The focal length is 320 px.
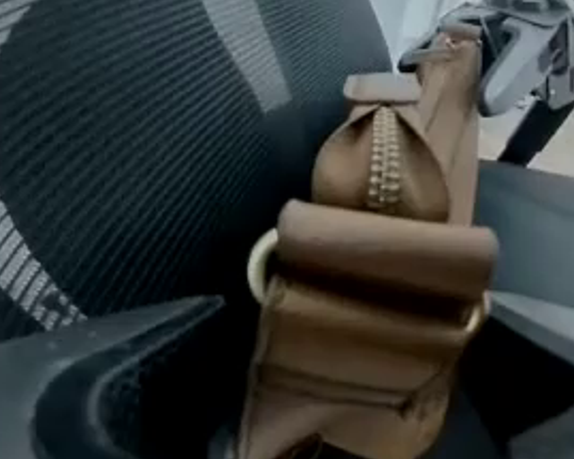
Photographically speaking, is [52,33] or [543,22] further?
[543,22]

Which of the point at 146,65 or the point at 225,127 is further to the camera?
the point at 225,127

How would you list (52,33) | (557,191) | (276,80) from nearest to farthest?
1. (52,33)
2. (276,80)
3. (557,191)

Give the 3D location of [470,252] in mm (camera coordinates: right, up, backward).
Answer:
(38, -7, -63)

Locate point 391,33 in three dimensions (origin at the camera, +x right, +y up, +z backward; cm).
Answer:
(26.8, 50.9, -70.2)

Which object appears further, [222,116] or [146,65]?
[222,116]

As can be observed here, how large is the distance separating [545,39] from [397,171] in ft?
0.72

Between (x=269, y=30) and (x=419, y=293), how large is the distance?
0.578 feet

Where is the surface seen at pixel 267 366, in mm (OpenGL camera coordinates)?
(-5, -35, -85)

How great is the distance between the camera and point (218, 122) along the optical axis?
151 millimetres

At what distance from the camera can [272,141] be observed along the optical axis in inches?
6.96

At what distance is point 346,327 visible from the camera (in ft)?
0.24

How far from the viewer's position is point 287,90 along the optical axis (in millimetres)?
185

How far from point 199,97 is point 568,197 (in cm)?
43.4

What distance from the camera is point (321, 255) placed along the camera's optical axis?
71mm

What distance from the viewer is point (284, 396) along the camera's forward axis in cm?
8.9

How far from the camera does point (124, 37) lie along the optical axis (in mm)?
113

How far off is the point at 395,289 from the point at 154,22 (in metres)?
0.14

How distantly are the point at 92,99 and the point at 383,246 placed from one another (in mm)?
113

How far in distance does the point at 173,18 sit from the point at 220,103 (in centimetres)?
4.7

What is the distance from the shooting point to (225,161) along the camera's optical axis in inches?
6.07

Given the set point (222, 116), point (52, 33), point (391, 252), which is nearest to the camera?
point (391, 252)

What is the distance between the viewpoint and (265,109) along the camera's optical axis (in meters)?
0.17
